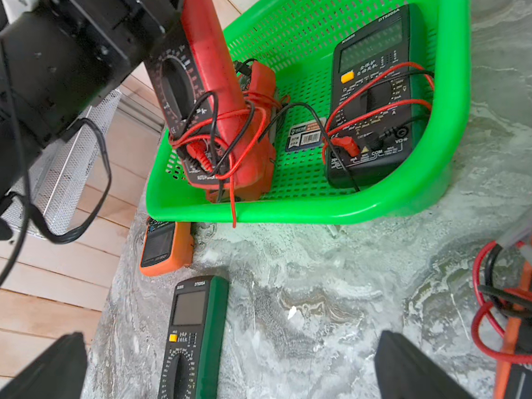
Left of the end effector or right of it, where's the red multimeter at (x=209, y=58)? left
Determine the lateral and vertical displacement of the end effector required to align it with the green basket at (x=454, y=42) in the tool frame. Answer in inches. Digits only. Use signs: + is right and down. (4.9, -2.8)
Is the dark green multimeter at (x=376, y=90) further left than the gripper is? No
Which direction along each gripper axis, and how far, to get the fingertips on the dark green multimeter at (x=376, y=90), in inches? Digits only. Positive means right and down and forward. (4.9, -1.0, 8.5)
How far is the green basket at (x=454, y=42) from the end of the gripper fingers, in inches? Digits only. 7.6
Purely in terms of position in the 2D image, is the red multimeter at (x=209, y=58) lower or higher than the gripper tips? Higher
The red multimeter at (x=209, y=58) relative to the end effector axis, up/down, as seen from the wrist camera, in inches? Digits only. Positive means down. -2.2
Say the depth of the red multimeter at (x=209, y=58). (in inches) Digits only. 9.0
